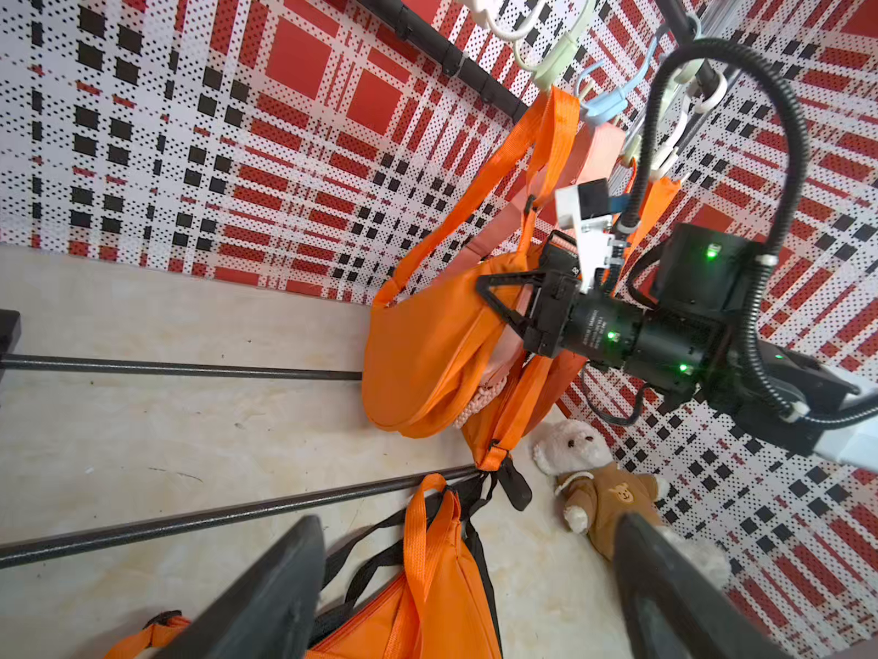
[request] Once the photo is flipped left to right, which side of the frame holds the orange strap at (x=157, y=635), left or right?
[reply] right
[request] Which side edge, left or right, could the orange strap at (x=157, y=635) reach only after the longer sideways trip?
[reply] right
